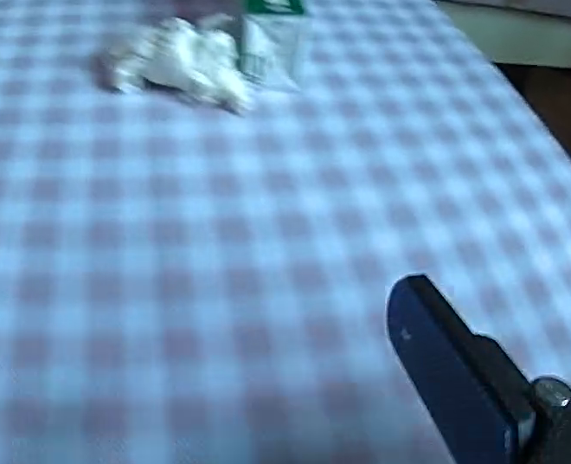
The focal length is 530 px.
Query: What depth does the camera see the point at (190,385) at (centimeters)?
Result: ~19.1 cm
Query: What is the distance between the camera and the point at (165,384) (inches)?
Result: ~7.4 in
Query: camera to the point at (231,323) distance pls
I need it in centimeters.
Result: ~21.2 cm
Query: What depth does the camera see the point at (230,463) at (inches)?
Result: ~6.9 in
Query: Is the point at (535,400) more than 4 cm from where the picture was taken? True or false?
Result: True
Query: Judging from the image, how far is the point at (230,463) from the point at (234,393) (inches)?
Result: ~1.1 in
